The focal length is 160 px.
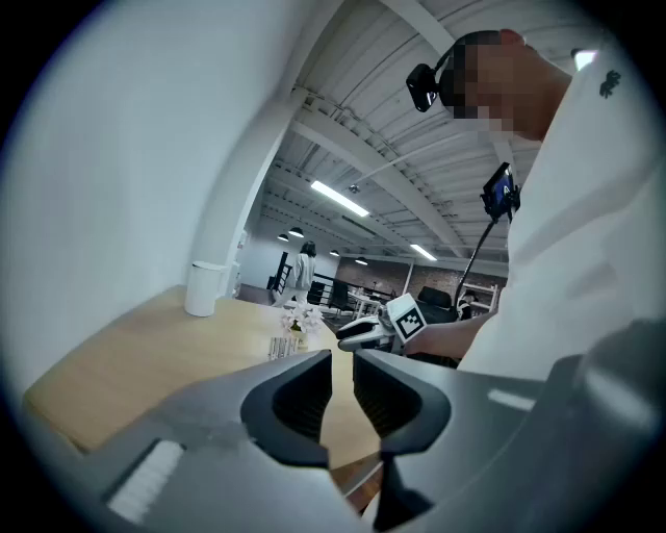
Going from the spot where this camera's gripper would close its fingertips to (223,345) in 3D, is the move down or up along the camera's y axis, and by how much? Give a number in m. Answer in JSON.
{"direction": "down", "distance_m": 0.224}

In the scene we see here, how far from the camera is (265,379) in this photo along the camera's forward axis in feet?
0.207

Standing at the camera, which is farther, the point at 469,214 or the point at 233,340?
the point at 469,214

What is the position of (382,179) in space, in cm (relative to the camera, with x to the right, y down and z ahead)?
(69.0, -132.1, 212.7)

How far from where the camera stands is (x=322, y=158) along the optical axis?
248.6 cm

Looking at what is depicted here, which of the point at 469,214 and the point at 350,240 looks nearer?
the point at 469,214

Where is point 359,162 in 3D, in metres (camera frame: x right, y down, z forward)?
(0.323, -1.451, 1.932)

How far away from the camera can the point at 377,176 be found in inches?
82.52

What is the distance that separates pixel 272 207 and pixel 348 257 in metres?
2.767

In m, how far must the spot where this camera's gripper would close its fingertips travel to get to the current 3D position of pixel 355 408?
0.432

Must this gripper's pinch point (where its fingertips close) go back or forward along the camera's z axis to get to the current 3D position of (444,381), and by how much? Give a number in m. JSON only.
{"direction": "back", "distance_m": 0.055}

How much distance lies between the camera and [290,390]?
6.4cm

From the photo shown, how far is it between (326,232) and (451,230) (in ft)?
11.214

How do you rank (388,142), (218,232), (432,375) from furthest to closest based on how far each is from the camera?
(388,142), (218,232), (432,375)

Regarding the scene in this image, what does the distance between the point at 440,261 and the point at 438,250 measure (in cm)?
34.6

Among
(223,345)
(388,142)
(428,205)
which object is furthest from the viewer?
(428,205)

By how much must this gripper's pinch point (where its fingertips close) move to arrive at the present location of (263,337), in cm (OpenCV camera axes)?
(-32.5, 25.4, 51.5)

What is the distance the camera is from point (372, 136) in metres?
1.777

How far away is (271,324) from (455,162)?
2.771m

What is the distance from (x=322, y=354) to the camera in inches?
3.79

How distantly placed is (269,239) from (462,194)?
185.69 inches

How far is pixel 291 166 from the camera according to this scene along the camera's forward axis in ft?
9.591

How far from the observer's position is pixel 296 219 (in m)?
4.563

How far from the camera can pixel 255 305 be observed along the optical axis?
99.4cm

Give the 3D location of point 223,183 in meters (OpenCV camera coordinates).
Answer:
(-0.949, -0.709, 1.069)

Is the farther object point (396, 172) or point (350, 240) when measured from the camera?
point (350, 240)

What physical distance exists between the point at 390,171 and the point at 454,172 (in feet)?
3.154
